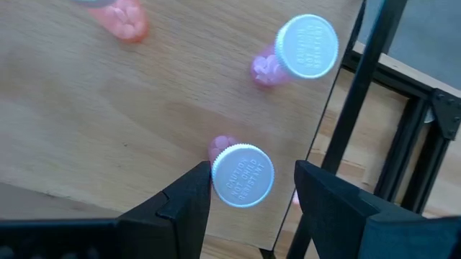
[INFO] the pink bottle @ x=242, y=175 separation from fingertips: 15 mm.
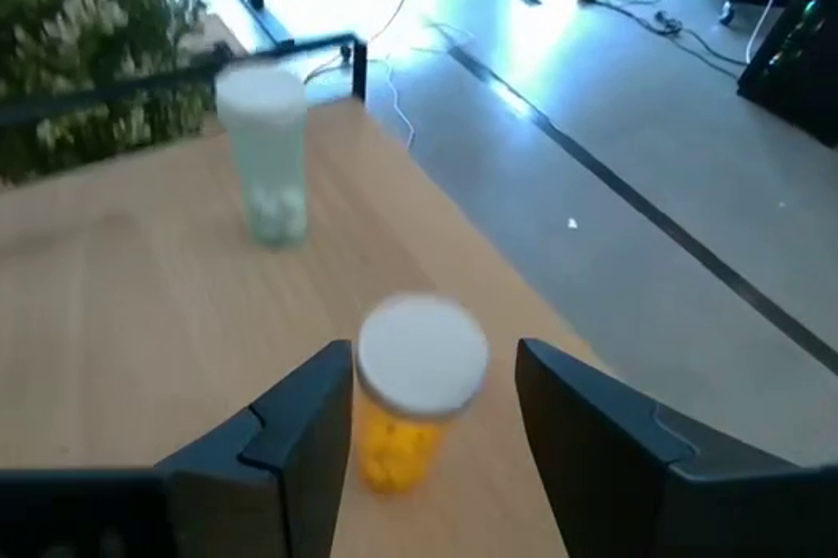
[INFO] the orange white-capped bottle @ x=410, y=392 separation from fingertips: 15 mm.
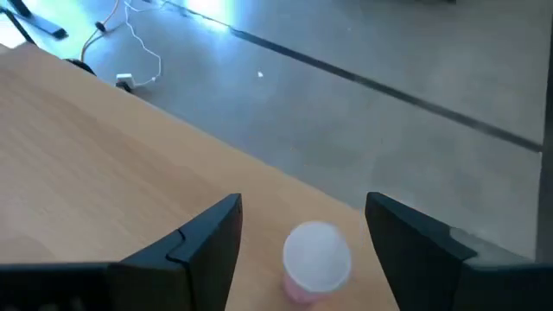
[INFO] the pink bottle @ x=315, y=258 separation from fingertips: 21 mm.
